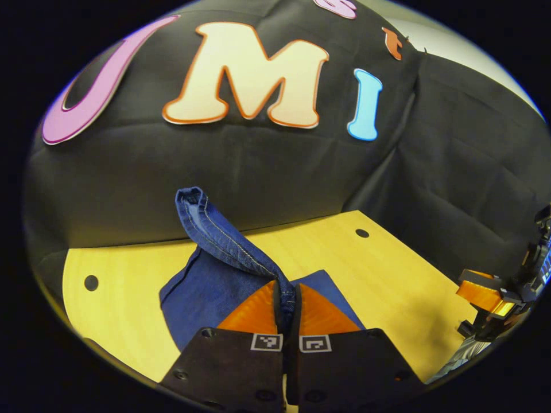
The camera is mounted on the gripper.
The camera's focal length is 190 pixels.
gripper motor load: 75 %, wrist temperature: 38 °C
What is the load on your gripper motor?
My gripper motor load is 75 %.
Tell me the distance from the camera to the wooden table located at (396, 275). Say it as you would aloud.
Forty-one centimetres
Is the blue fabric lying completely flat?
No, part of it is bunched and raised up.
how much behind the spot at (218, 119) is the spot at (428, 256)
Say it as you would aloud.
Forty centimetres
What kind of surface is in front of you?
It is a light yellowish, wood-look tabletop with dark round spots on it.
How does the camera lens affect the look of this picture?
The view has a wide fisheye distortion, with black, rounded edges around the image.
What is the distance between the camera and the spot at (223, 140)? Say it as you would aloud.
Thirty-three centimetres
